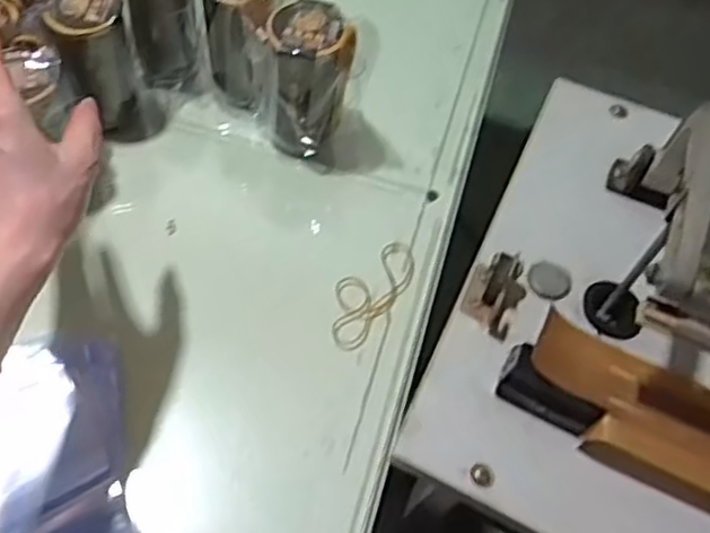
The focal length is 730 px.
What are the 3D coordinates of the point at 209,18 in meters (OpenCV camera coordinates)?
(-0.129, -0.219, 0.625)

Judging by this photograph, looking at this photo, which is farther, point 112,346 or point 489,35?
point 489,35

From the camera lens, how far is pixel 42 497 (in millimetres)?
504

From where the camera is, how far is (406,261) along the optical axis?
0.642 m

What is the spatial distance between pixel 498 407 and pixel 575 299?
0.276ft

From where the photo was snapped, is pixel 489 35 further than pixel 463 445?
Yes

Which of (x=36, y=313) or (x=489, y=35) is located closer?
(x=36, y=313)

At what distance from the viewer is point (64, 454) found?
52.2 centimetres

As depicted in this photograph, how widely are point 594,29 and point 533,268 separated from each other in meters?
1.138

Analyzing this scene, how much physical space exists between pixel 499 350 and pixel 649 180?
14.6 cm

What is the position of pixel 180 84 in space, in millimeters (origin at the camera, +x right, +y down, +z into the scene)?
(-173, -180, 699)

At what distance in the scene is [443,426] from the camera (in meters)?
0.420

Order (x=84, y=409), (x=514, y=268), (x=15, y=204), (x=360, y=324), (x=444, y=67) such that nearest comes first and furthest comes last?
1. (x=15, y=204)
2. (x=514, y=268)
3. (x=84, y=409)
4. (x=360, y=324)
5. (x=444, y=67)

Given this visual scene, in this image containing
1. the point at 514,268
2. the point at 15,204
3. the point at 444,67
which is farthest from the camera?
the point at 444,67

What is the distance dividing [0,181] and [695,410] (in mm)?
386

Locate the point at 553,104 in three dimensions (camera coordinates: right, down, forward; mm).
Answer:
(141, -119, 560)

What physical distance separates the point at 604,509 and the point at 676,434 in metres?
0.053

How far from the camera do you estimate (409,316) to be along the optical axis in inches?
24.43

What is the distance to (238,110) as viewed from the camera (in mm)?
703

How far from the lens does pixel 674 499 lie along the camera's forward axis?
41.7 cm

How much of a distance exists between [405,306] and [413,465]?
8.90 inches

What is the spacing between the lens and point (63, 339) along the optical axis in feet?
1.825

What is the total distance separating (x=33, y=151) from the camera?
402mm
